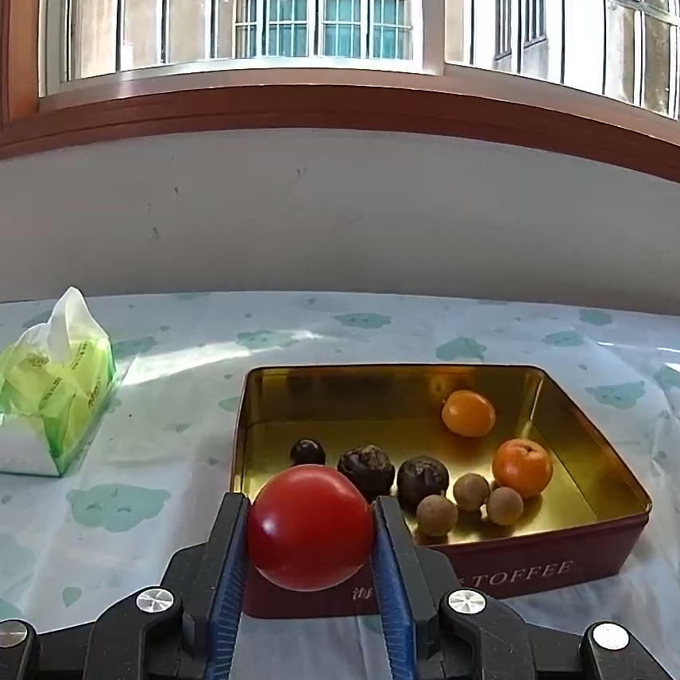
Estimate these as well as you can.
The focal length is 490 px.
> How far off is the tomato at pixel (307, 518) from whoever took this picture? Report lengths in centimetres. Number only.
10.5
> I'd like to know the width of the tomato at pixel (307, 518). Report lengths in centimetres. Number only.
2.9
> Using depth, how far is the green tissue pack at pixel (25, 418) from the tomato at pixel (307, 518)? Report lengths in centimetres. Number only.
26.6
